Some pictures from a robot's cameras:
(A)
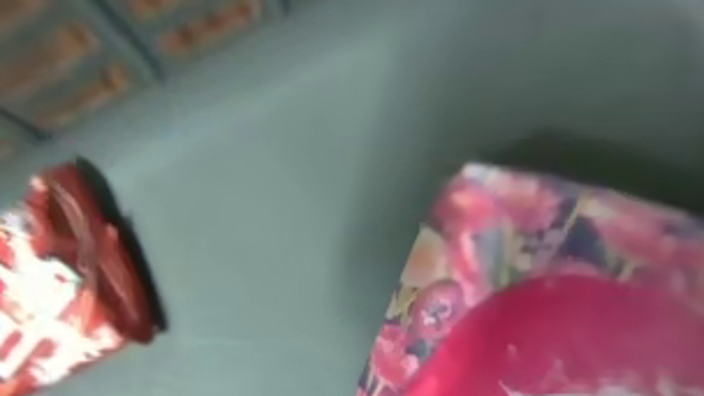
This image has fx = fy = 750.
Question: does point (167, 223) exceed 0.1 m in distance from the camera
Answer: Yes.

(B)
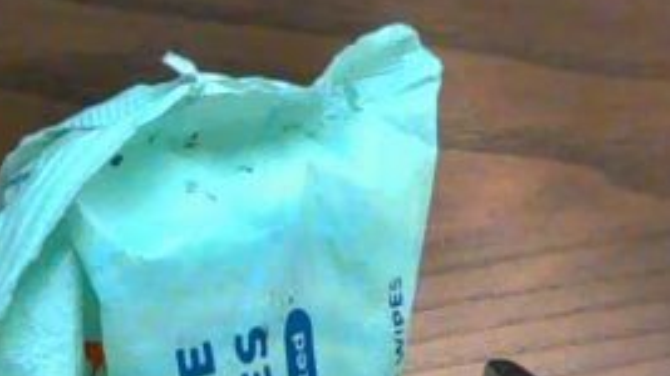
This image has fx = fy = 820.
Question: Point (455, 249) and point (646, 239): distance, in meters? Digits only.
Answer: 0.042

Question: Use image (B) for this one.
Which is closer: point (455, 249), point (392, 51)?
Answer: point (392, 51)

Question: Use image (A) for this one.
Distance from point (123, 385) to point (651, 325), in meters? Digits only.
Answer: 0.133

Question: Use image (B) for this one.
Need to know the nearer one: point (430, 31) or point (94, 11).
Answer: point (94, 11)

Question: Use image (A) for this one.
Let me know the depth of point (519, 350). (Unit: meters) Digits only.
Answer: 0.145

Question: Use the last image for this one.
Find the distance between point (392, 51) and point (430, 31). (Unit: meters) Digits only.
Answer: 0.014

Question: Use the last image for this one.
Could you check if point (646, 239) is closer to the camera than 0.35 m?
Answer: Yes.

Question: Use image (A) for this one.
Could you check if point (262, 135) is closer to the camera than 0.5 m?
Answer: Yes.

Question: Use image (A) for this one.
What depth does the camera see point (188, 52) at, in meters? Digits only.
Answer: 0.189

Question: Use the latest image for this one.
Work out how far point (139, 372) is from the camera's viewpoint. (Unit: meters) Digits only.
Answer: 0.083

